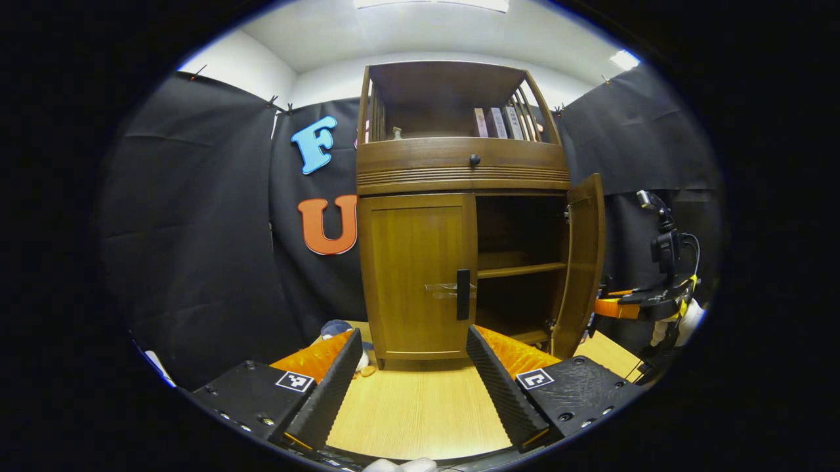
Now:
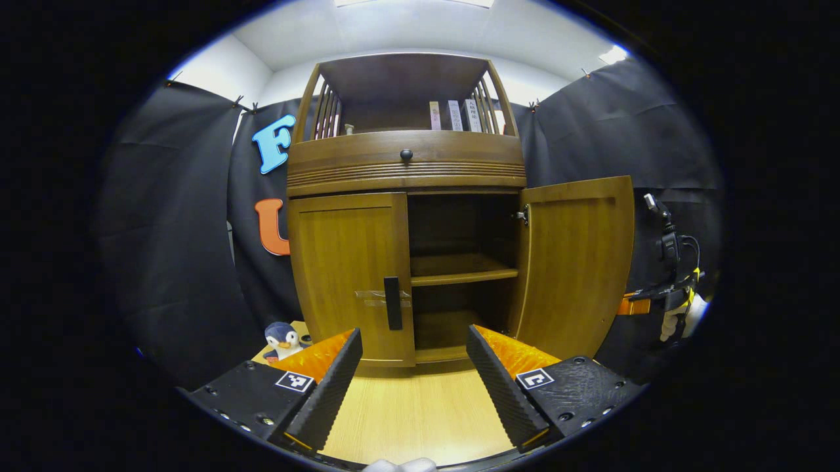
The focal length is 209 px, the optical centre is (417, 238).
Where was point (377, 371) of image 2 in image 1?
[433, 364]
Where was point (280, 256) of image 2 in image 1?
[324, 255]
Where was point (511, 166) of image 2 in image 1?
[559, 172]
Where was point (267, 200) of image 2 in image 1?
[311, 200]
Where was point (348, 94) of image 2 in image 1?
[393, 99]
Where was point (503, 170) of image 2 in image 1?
[553, 175]
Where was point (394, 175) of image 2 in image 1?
[462, 177]
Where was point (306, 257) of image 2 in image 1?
[377, 253]
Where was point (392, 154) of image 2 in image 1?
[459, 158]
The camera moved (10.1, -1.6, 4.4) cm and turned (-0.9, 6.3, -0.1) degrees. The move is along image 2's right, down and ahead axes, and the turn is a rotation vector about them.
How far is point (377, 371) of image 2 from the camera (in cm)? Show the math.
Same point in image 1: (433, 364)
Lens distortion: too large to triangulate
Estimated depth: about 52.5 cm
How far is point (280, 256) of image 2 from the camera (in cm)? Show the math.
Same point in image 1: (324, 255)
Lens distortion: too large to triangulate
Estimated depth: about 80.7 cm
